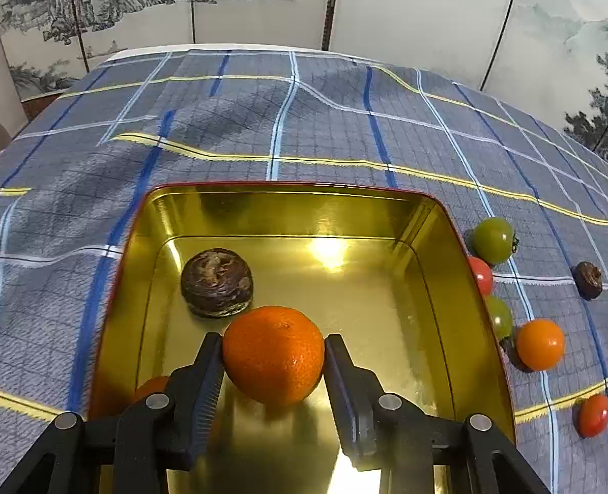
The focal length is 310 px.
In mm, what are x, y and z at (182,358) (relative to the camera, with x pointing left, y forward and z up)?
(64, 150, -59)

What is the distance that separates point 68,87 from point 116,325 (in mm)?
1454

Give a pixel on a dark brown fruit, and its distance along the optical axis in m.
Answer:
(216,282), 0.152 m

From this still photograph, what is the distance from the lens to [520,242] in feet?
0.803

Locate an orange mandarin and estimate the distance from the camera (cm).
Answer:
(273, 353), 9.9 cm

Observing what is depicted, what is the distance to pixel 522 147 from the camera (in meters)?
0.378

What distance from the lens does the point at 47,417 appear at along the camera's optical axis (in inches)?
4.25

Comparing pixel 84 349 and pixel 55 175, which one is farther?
pixel 55 175

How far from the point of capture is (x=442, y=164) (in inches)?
11.63

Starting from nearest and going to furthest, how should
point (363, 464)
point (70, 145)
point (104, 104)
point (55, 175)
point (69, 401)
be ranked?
point (363, 464) → point (69, 401) → point (55, 175) → point (70, 145) → point (104, 104)

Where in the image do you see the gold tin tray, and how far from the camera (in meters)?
(464, 273), 0.153 meters

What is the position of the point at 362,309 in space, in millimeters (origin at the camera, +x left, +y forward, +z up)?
(-35, 184, -37)

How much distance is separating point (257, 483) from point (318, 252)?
0.142 m

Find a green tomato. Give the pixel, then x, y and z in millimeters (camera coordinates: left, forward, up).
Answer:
[494,239], at (-142, 203, 7)

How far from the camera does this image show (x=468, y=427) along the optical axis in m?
0.063

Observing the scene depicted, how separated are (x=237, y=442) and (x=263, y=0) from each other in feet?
3.237

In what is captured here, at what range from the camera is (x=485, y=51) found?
2.185 feet

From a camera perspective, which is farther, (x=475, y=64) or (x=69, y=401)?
(x=475, y=64)

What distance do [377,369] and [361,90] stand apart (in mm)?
328

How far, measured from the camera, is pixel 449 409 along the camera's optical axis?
5.89 inches

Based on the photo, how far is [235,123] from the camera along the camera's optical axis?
0.855 ft
